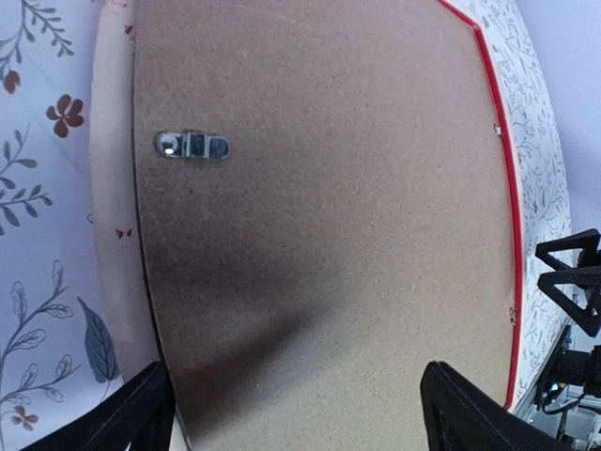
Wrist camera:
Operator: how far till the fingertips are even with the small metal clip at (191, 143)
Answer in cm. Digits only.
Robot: 6
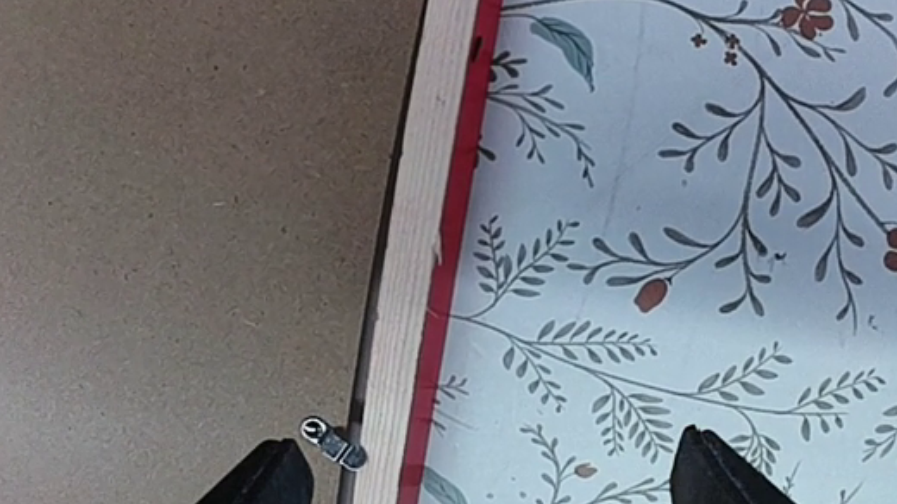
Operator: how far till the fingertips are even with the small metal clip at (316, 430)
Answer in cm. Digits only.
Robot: 6
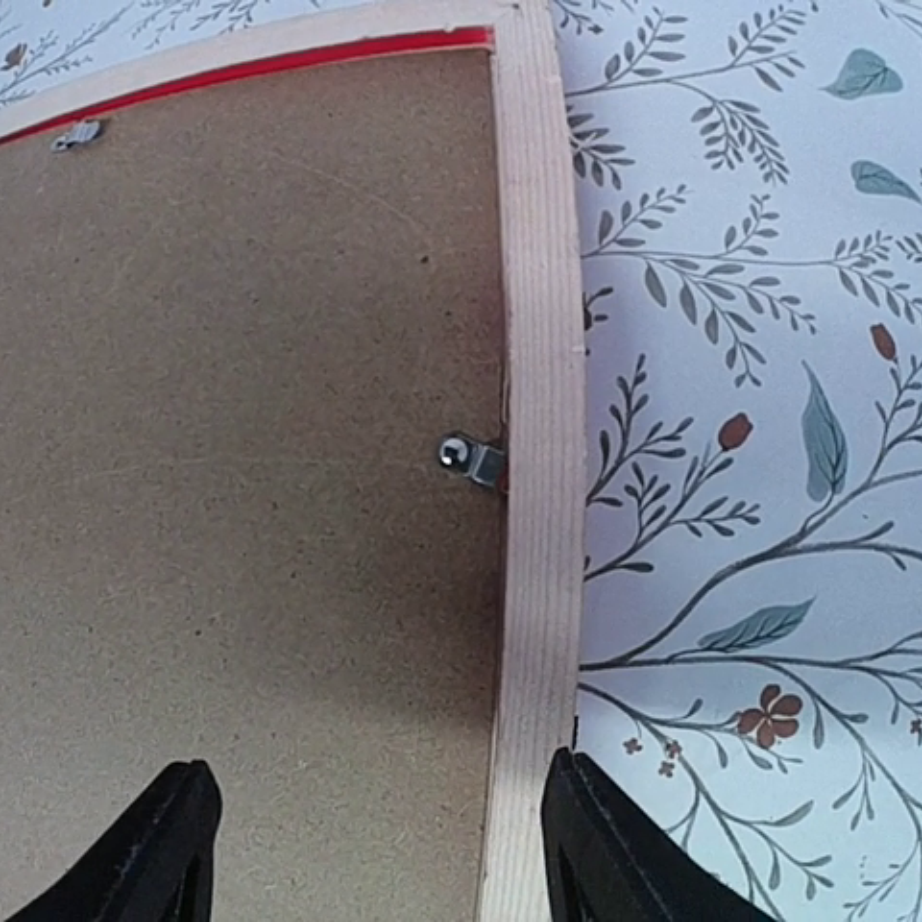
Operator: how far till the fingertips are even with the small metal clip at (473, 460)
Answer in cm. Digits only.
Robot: 7
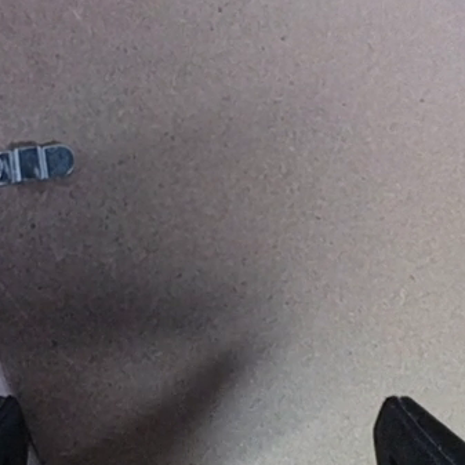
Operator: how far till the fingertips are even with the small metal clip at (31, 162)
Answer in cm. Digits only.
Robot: 5
